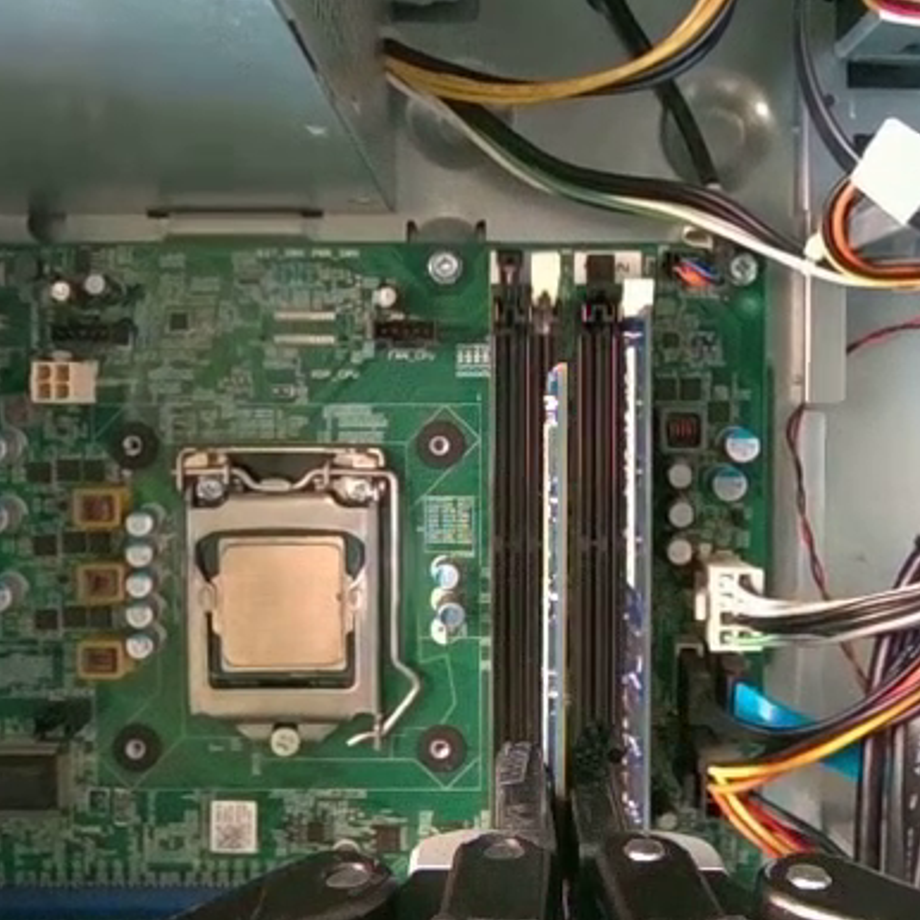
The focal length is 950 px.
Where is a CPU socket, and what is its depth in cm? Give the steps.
Position in the image: (291, 525)
Opposite edges: (287, 449), (287, 723)
Apparent size = 723 - 449 = 274 px
Real size ≈ 6.6 cm
Distance from the camera = focal length * real size / apparent size = 950 * 6.6 / 274 = 22.9 cm
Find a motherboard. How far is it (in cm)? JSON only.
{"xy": [191, 568], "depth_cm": 22.6}
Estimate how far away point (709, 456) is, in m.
0.23
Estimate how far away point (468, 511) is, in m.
0.23
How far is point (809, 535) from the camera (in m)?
0.23
